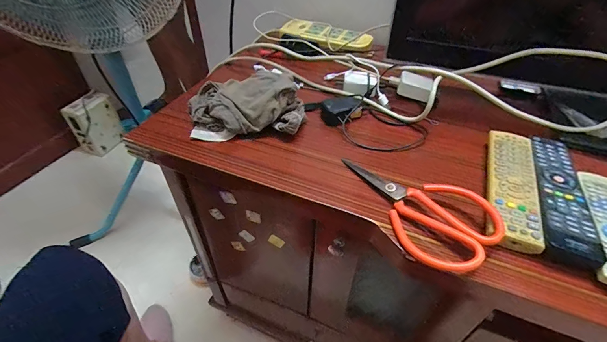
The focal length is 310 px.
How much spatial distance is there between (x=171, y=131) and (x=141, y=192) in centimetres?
108.7

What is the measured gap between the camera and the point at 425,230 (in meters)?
0.333

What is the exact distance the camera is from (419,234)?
0.328 m

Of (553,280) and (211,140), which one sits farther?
(211,140)

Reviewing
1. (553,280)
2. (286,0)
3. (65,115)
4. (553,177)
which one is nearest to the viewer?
(553,280)

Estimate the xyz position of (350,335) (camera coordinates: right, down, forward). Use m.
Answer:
(0.103, 0.360, 0.681)

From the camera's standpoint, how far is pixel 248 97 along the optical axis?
0.445 m

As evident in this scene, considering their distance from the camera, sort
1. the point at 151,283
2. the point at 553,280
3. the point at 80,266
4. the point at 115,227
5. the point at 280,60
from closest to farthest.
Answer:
1. the point at 553,280
2. the point at 80,266
3. the point at 280,60
4. the point at 151,283
5. the point at 115,227

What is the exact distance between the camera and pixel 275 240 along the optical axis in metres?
0.522

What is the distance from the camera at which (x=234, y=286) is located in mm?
739

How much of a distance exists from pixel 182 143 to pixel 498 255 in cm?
40.7

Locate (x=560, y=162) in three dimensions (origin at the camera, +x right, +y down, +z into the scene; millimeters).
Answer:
(326, -11, 396)

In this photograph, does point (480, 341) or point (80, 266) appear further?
point (80, 266)

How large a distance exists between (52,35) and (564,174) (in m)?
1.059

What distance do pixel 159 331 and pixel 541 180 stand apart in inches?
39.24

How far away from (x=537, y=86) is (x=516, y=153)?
0.803 ft

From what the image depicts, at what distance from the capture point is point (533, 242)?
30.3cm

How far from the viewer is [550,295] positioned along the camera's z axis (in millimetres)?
289

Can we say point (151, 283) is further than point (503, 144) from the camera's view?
Yes

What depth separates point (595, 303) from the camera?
0.281 m

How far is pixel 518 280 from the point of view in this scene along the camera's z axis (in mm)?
297

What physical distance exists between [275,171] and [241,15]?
690mm

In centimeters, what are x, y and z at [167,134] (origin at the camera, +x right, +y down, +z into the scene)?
(-19.7, -5.3, 45.2)
